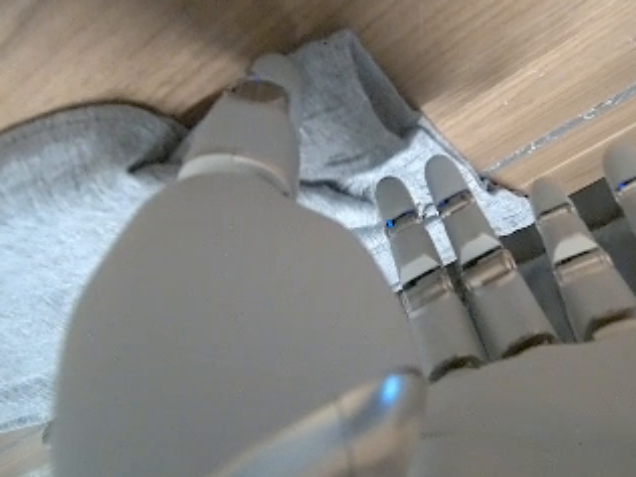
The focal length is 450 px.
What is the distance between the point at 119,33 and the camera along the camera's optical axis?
12.4 cm

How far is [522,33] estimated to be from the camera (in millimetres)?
172

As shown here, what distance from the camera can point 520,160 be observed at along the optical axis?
0.317 meters

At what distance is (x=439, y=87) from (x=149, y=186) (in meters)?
0.123

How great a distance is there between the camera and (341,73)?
13.8 centimetres

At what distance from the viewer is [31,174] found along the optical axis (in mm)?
134

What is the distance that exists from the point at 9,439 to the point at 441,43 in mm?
617

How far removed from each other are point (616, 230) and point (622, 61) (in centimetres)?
32.1

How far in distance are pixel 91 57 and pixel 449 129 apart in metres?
0.163

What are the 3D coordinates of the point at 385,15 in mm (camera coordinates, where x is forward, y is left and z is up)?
(142, -22, 66)

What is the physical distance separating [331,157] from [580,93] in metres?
0.183

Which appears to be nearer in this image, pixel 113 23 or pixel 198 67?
pixel 113 23

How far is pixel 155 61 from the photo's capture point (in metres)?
0.136

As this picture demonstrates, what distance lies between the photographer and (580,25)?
17.9cm

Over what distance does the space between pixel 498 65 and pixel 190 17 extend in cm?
13.0

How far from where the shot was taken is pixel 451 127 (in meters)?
0.229

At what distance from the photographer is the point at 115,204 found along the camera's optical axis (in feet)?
0.448

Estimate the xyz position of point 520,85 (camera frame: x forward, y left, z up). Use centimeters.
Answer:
(21.2, -10.3, 7.2)

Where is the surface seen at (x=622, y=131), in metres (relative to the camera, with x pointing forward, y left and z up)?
(0.346, -0.265, 0.086)
